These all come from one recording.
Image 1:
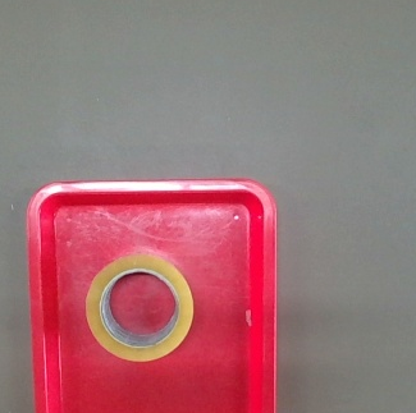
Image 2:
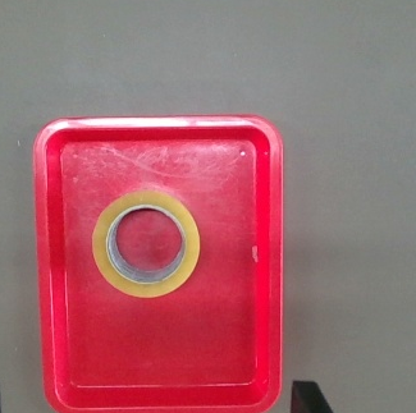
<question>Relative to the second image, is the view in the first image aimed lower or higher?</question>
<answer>higher</answer>
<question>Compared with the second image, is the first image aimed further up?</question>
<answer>yes</answer>
